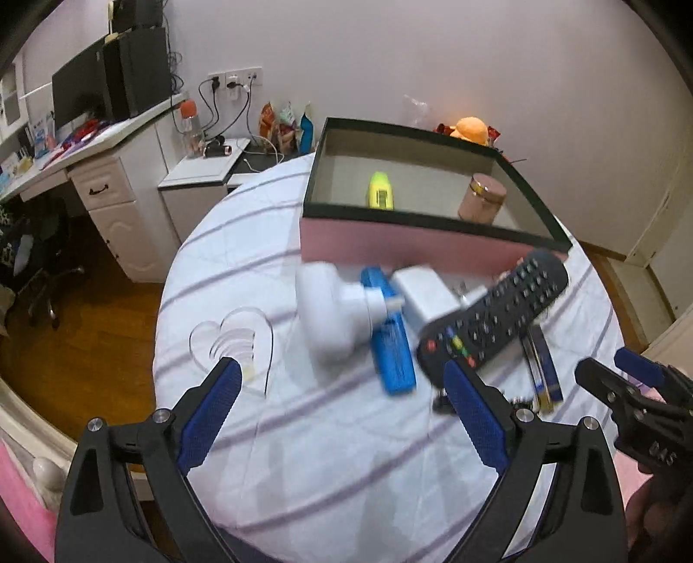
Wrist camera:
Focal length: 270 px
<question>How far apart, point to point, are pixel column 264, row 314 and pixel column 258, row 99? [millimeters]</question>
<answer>1138 millimeters</answer>
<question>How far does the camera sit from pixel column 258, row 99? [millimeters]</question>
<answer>919 millimeters</answer>
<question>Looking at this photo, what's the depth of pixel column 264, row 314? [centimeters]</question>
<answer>19.6 centimeters</answer>
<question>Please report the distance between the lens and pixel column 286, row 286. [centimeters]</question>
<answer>21.4 centimeters</answer>
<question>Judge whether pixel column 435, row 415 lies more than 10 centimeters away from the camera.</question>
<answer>Yes</answer>
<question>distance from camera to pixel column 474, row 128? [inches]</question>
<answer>33.4 inches</answer>
